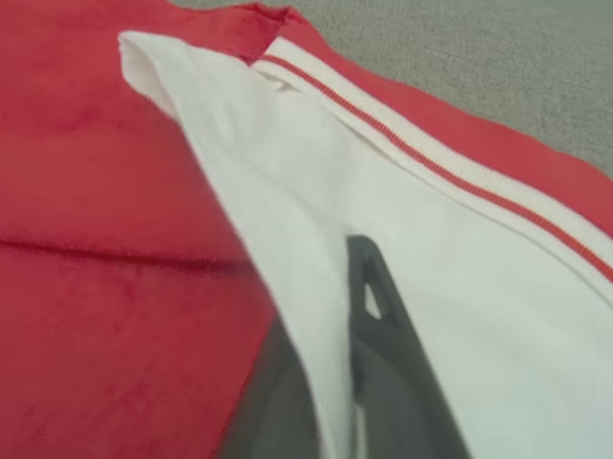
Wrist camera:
Find the depth of the point at [403, 123].
About 16.1 cm
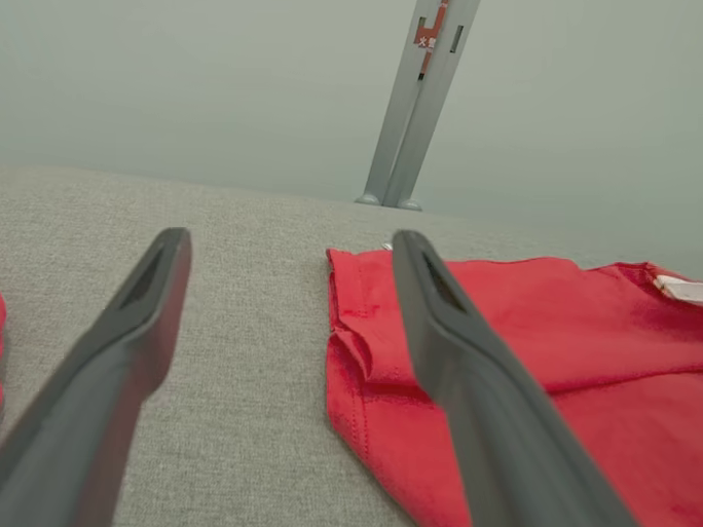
Find the depth of the point at [664, 460].
About 27.7 cm
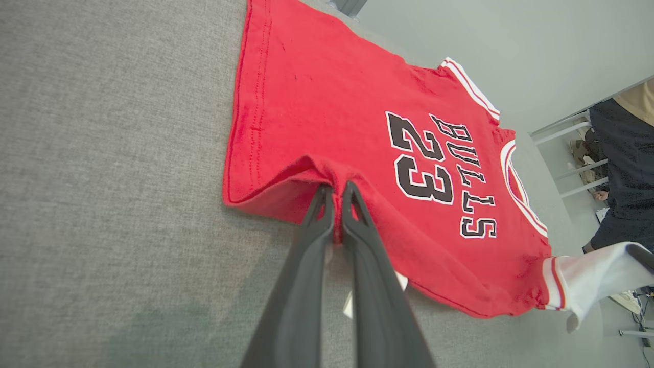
Find the depth of the point at [144, 73].
About 14.7 cm
